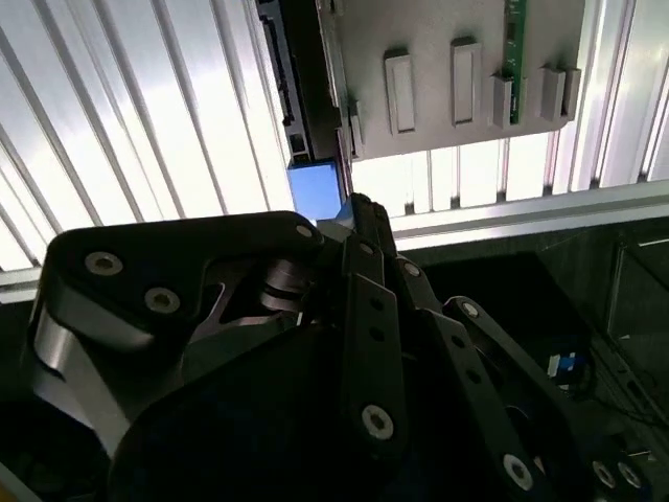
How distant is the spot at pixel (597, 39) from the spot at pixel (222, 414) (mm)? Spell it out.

three hundred fifty millimetres

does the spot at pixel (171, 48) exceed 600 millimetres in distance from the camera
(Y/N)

N

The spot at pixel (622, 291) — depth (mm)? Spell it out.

one thousand two hundred twenty-eight millimetres

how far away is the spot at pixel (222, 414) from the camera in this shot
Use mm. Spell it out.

sixty-three millimetres

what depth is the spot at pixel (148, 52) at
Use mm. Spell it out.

two hundred ninety-six millimetres

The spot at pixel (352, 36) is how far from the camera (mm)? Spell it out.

two hundred eighty-two millimetres

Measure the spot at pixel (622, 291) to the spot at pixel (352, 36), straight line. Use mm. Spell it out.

one thousand three hundred three millimetres

